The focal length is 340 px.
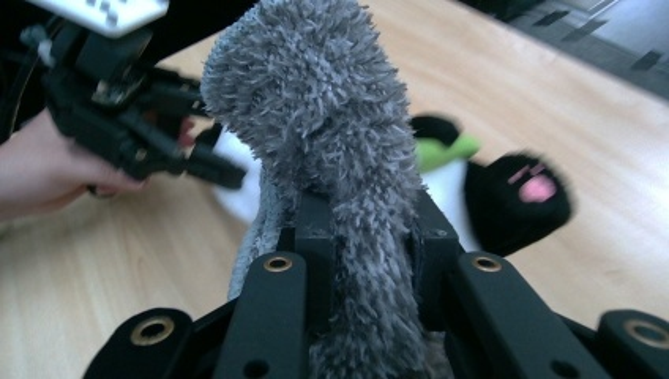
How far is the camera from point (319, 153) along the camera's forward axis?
8.6 centimetres

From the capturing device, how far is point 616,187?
11.13 inches

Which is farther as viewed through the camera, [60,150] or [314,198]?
[60,150]

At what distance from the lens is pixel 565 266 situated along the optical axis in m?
0.253

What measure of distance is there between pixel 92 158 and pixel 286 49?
21.2 cm

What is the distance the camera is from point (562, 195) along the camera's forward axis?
0.512ft

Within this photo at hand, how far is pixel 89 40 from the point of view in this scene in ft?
0.667

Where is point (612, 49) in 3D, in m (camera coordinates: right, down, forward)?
(1.041, -0.520, 1.269)

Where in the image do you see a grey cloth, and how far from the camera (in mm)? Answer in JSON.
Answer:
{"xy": [316, 103], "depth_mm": 83}

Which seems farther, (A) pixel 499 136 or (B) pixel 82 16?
(A) pixel 499 136

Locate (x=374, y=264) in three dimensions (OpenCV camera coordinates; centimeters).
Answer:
(0.9, 1.7, 7.8)

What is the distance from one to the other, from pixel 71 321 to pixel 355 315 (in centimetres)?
29.8

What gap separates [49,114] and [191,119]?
93 mm

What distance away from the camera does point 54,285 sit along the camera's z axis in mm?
291

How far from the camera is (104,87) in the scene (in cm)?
21.5

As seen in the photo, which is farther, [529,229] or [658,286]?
[658,286]

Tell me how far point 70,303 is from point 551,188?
35.3 cm

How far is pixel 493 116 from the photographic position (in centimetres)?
33.9
